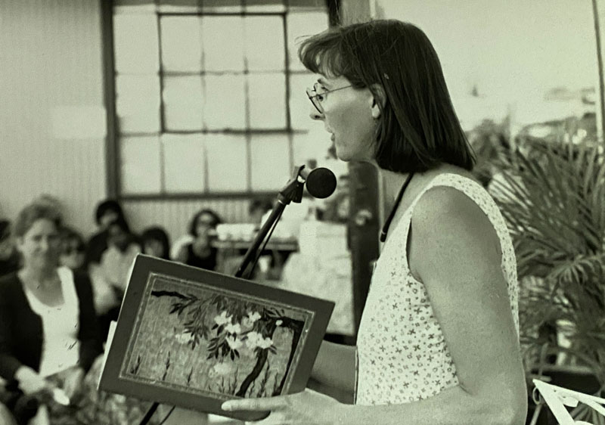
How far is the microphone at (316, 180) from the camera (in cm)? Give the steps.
Opposite edges: (300, 178), (336, 178)
Actual size across the line of sight ≈ 6.1 cm
Size in the image = 336 - 300 = 36 px
Focal length ≈ 860 px
Distance from the camera = focal length · actual size / size in the image = 860 · 6.1 / 36 = 145.7 cm
